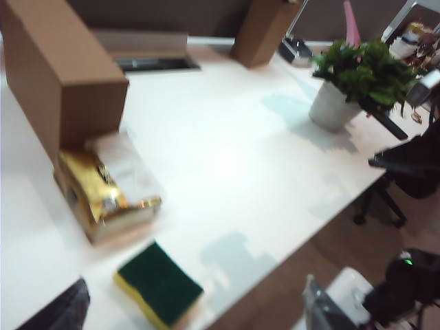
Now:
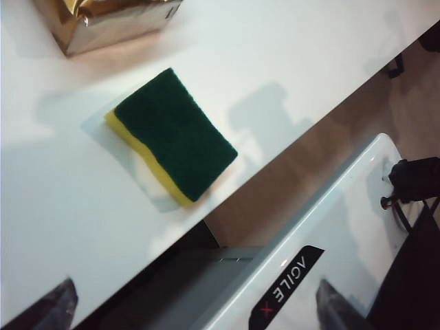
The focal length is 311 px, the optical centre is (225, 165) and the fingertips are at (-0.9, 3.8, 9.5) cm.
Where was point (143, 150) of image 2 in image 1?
[136, 295]
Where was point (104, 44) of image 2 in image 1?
[115, 235]
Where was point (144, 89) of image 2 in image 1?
[138, 256]
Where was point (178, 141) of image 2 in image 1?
[159, 285]
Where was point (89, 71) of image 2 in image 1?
[105, 252]
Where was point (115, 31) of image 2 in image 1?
[121, 226]
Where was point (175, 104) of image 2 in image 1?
[158, 263]
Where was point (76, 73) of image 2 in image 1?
[97, 254]
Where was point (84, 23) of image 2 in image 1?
[103, 226]
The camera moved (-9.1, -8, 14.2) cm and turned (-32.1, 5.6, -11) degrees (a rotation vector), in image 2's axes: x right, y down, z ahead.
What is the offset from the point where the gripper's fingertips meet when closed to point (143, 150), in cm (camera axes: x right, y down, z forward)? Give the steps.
Match in image 1: (136, 295)
Lens distortion: small
Corrected for the turn = (136, 295) rotated by (32.1, -5.6, 11) degrees = (101, 94)
Disparity in y = 94 − 150 = -56 px
Pixels from centre = 94 − 165 = -71 px
Depth = (focal length × move down − pixels from centre × move ahead) ÷ disparity = (311 × (-8) − (-71) × 14.2) ÷ (-56) = (-2488 − (-1008.2)) ÷ (-56) = -1479.8 ÷ (-56) = 26.4 cm
Right of the camera = (x − centre x) × depth ÷ focal length = (143 − 225) × 26.4 ÷ 311 = -7.0 cm
Down from the camera = (y − centre y) × depth ÷ focal length = (150 − 165) × 26.4 ÷ 311 = -1.3 cm
From the fingertips = (right, down, depth) − fingertips = (-7.0, -1.3, 26.4) − (-0.9, 3.8, 9.5) = (-6.1, -5.1, 16.9) cm
Between the fingers? no
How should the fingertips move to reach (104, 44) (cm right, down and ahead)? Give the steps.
Match in image 1: (115, 235)
Lens distortion: small
Corrected for the turn = (115, 235) rotated by (32.1, -5.6, 11) degrees = (77, 27)
Disparity in x = 77 − 104 = -27 px
Pixels from centre = 77 − 225 = -148 px
Depth = (focal length × move right − pixels from centre × move ahead) ÷ disparity = (311 × (-9.1) − (-148) × 14.2) ÷ (-27) = (-2830.1 − (-2101.6)) ÷ (-27) = -728.5 ÷ (-27) = 27.0 cm
Right of the camera = (x − centre x) × depth ÷ focal length = (104 − 225) × 27.0 ÷ 311 = -10.5 cm
Down from the camera = (y − centre y) × depth ÷ focal length = (44 − 165) × 27.0 ÷ 311 = -10.5 cm
From the fingertips = (right, down, depth) − fingertips = (-10.5, -10.5, 27.0) − (-0.9, 3.8, 9.5) = (-9.6, -14.3, 17.5) cm
Between the fingers? no
